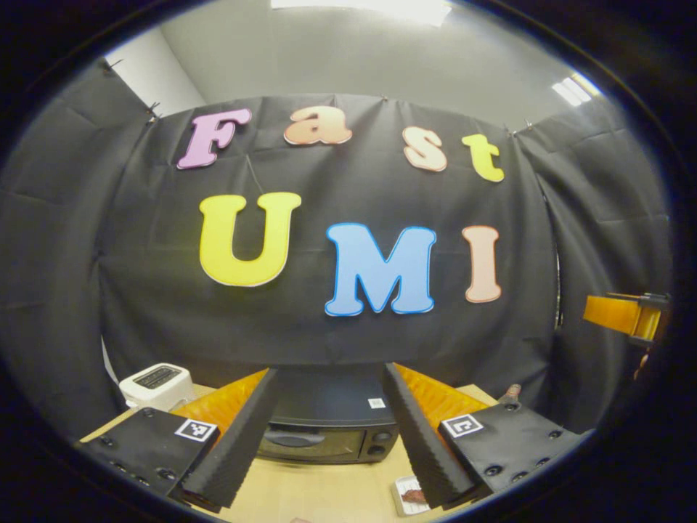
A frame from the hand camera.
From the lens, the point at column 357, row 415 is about 358 millimetres away.
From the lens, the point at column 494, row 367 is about 748 millimetres away.
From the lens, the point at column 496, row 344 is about 756 millimetres away.
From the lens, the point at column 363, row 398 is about 425 millimetres away.
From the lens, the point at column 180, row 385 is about 410 millimetres away.
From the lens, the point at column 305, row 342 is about 675 millimetres away.
